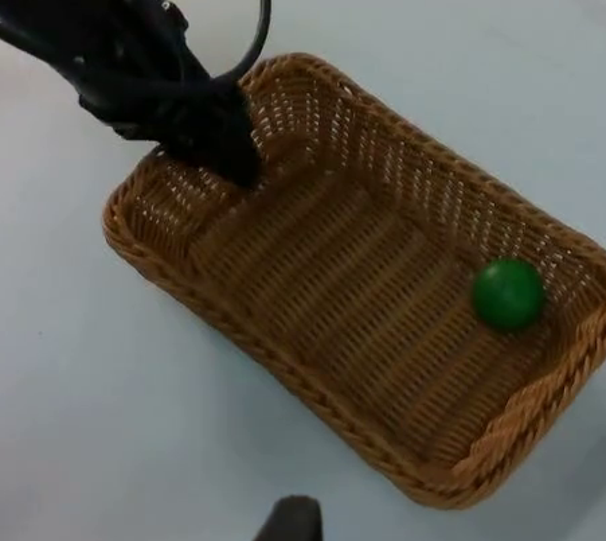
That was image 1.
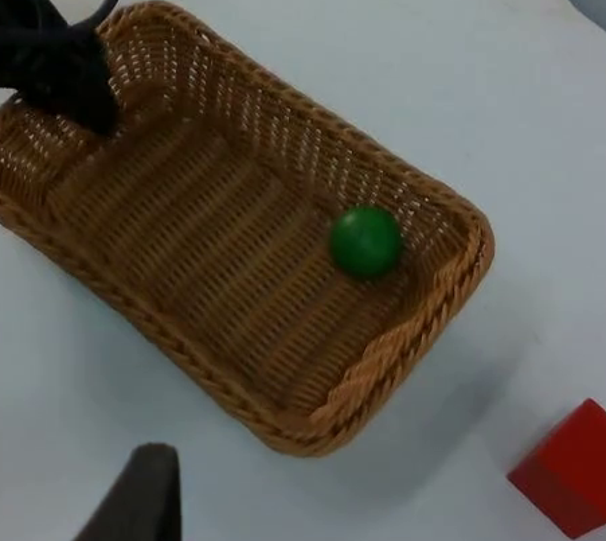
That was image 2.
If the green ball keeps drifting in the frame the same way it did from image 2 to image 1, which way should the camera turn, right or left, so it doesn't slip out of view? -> right
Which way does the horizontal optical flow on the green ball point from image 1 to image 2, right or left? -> left
